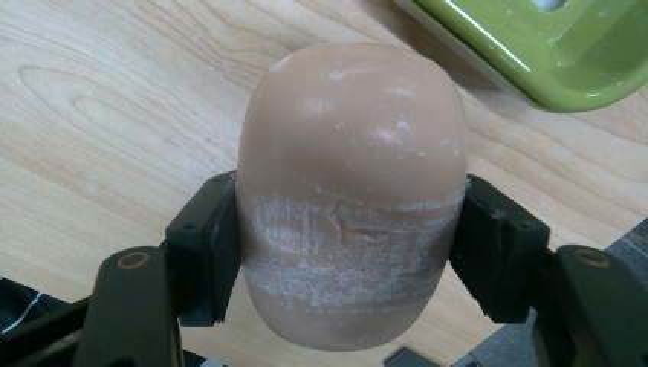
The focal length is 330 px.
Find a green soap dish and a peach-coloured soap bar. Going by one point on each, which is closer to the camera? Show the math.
Green soap dish: at (558, 49), depth ~ 12.0 cm
Peach-coloured soap bar: at (352, 178), depth ~ 6.6 cm
Depths: 6.6 < 12.0
Answer: peach-coloured soap bar
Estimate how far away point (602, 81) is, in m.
0.102
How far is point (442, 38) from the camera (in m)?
0.116
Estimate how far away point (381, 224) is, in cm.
7.1
